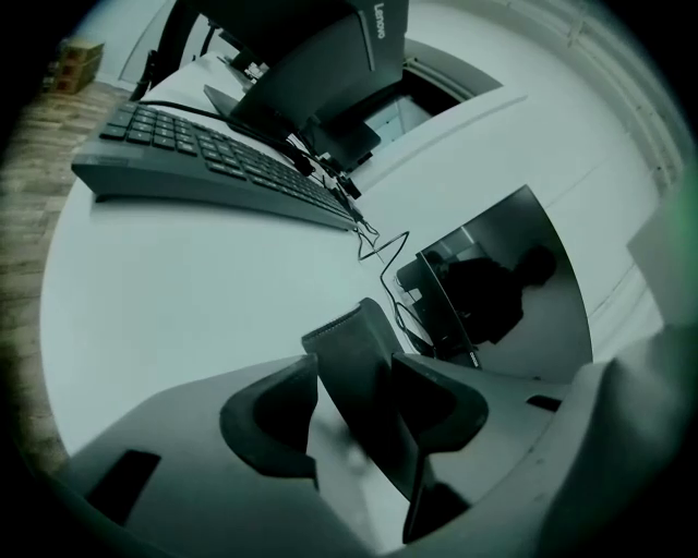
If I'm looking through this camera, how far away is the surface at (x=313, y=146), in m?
0.60 meters
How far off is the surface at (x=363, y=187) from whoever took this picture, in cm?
65 centimeters
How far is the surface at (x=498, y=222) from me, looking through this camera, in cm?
31 centimeters
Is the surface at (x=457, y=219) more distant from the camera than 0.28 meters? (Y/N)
Y
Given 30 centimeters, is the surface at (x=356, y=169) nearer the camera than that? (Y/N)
N
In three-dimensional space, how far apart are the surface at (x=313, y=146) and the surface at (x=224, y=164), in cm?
70 centimeters
